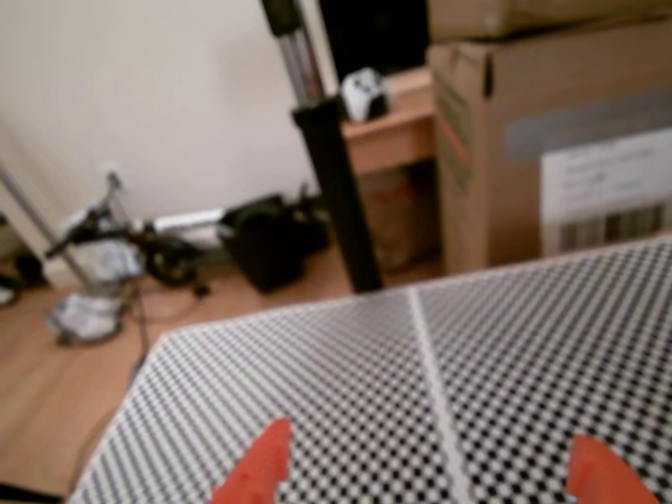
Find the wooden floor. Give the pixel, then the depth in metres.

<63, 390>, 1.257 m

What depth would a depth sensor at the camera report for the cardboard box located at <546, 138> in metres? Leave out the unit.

0.457

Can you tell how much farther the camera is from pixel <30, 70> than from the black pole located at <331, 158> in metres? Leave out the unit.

0.665

